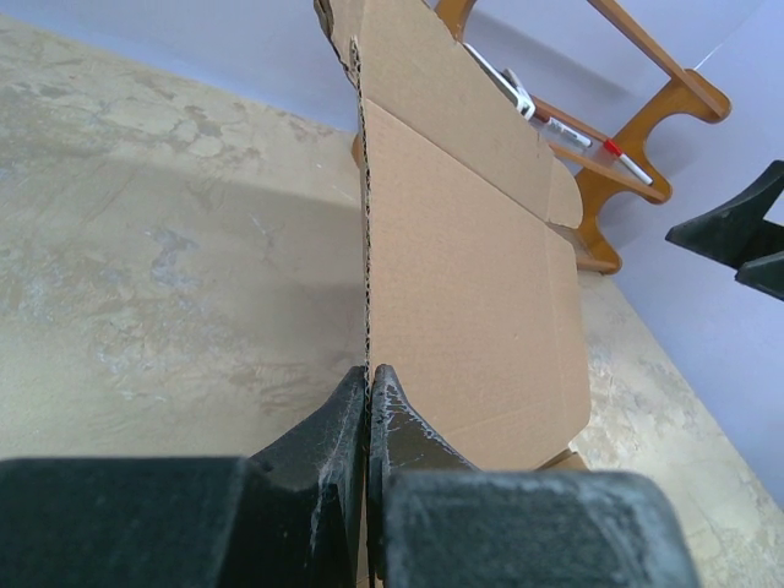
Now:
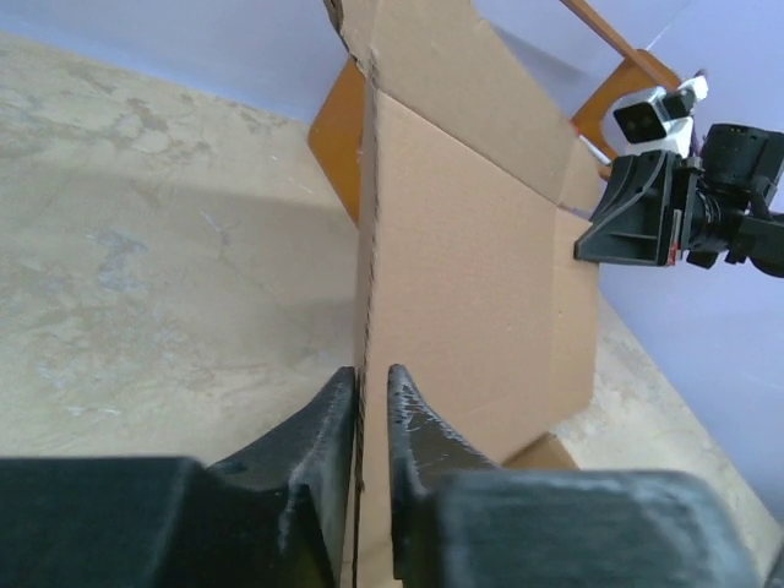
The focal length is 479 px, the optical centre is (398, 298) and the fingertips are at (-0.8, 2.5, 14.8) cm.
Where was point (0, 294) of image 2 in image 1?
[66, 282]
